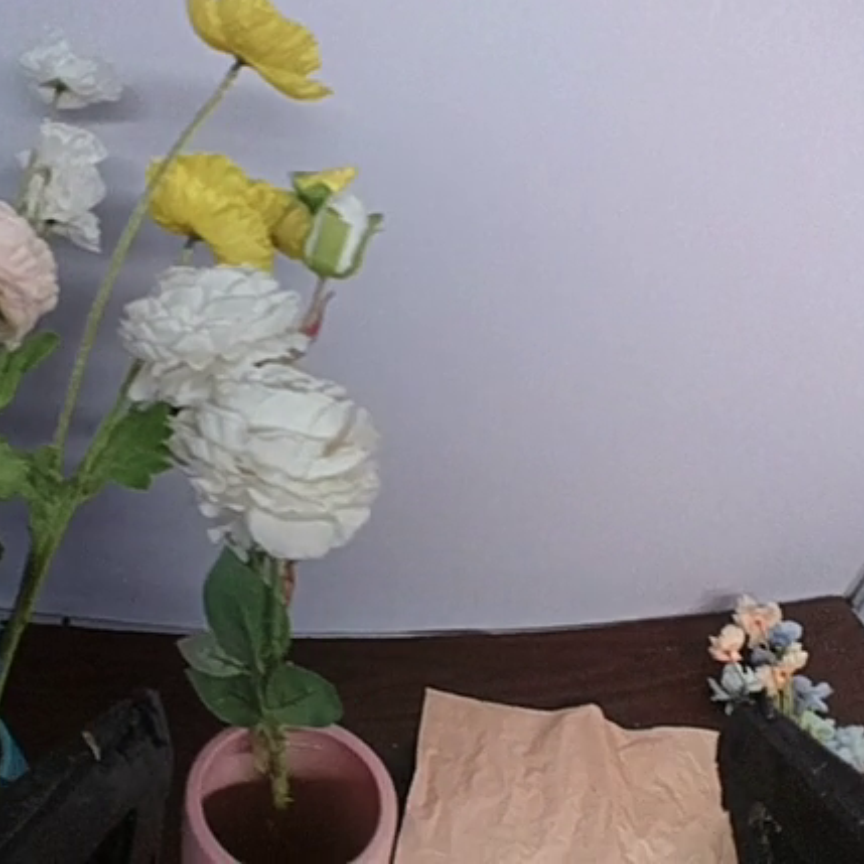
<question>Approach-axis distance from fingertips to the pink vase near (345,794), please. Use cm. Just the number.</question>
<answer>11</answer>
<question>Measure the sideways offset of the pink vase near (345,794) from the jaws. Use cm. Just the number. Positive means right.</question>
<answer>-4</answer>
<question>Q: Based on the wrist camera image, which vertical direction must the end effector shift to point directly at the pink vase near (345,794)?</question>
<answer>down</answer>
